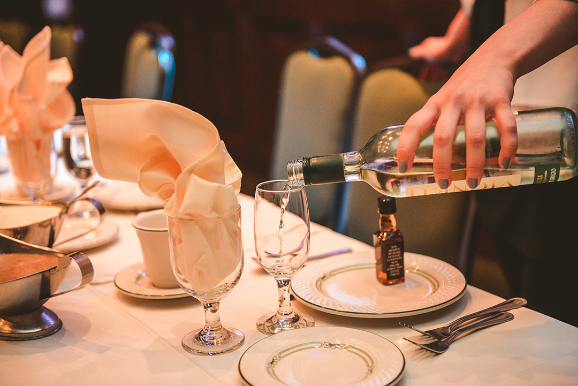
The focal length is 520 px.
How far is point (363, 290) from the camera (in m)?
0.833
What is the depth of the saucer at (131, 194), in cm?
130.7
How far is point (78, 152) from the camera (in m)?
1.298
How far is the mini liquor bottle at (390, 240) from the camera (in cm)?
84.4
